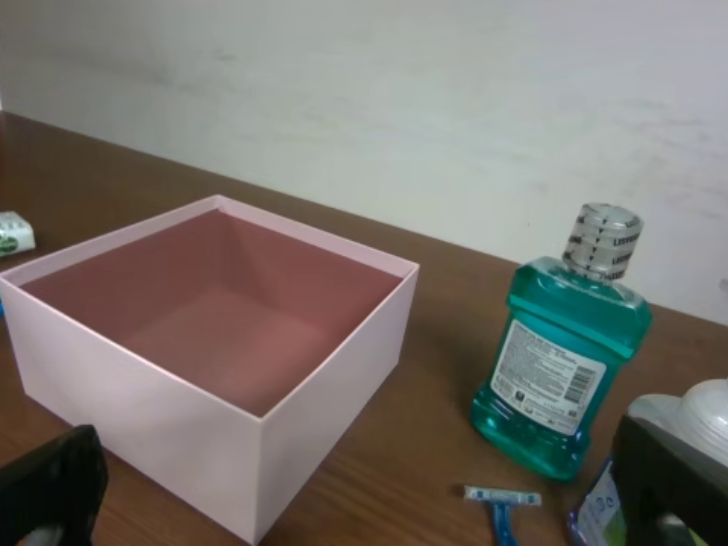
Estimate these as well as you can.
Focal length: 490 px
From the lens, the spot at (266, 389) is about 35.7 cm away.
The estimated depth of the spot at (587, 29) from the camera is 49.9 cm.
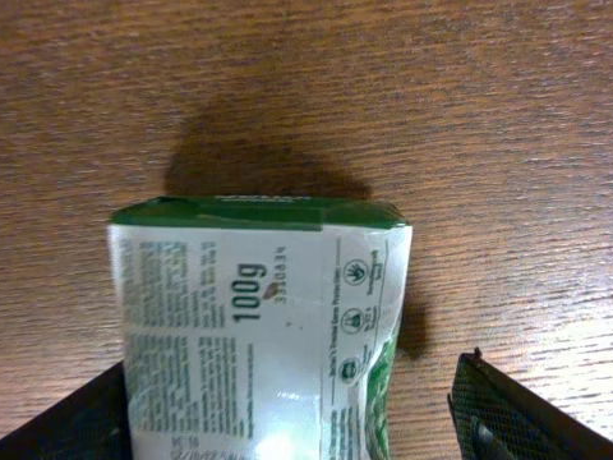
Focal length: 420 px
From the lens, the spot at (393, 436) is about 11.3 cm away.
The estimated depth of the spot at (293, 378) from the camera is 6.9 cm.
